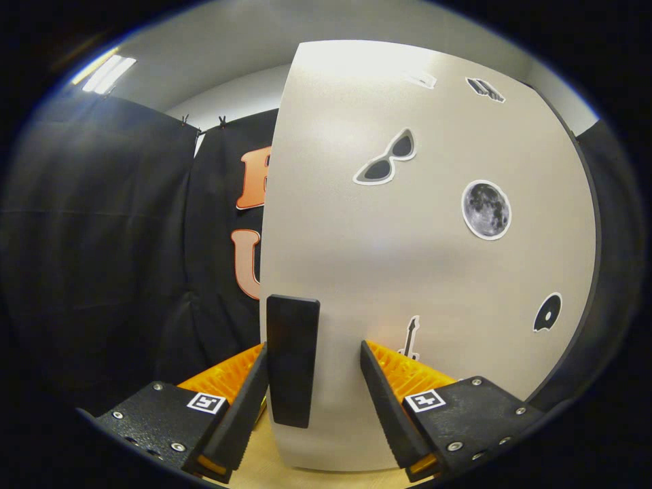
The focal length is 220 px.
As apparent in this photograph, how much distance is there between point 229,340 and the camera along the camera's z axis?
0.801 metres

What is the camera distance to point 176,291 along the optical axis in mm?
796

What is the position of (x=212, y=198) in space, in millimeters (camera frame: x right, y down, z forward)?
(-534, -254, 937)

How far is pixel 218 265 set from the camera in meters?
0.859

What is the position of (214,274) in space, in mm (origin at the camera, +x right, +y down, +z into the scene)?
(-472, 140, 852)

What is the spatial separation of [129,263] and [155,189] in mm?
406

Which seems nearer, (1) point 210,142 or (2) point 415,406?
(2) point 415,406

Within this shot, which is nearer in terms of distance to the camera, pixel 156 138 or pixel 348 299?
pixel 348 299

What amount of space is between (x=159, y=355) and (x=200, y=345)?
8.36 inches

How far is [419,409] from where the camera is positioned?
0.057 metres

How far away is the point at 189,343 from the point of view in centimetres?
74.9

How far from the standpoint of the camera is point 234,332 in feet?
2.656

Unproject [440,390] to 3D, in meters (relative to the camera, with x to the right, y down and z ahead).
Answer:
(0.051, 0.072, 0.066)

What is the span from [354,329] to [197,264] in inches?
36.48

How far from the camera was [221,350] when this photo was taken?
0.788 metres

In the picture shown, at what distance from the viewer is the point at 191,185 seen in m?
0.973

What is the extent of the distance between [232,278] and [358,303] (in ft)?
2.656

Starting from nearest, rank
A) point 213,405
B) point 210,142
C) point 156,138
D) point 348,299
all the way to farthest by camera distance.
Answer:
point 213,405
point 348,299
point 156,138
point 210,142

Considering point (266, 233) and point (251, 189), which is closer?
point (266, 233)

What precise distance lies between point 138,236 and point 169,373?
0.685 meters

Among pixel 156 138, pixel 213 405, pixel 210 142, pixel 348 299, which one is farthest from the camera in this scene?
pixel 210 142

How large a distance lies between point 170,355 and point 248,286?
0.532m

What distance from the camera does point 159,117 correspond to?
729 mm
